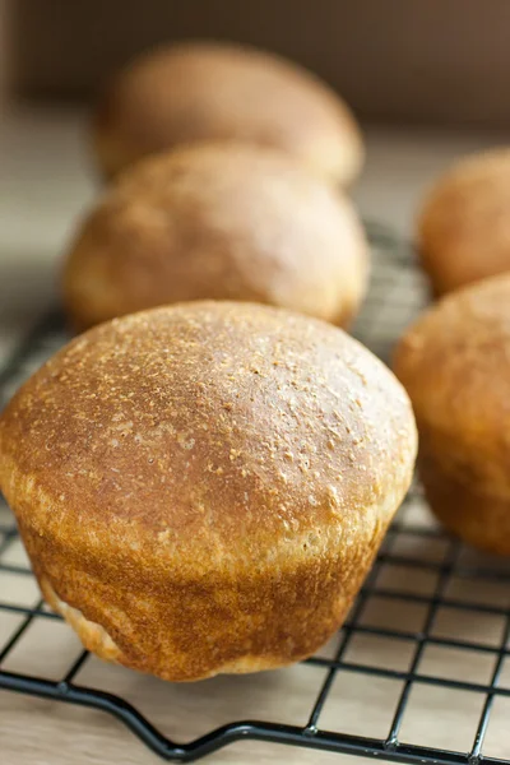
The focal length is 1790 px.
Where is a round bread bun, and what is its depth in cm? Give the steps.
Location: (217, 237)
Endpoints: (72, 247), (362, 232)
Span in the image = √((362 - 72)² + (247 - 232)²) = 290 px
True span ≈ 9.3 cm
Distance from the camera = focal length × true span / span in the image = 1790 × 9.3 / 290 = 57.4 cm
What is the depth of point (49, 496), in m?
0.420
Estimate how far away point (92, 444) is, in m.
0.419
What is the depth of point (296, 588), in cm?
42.3
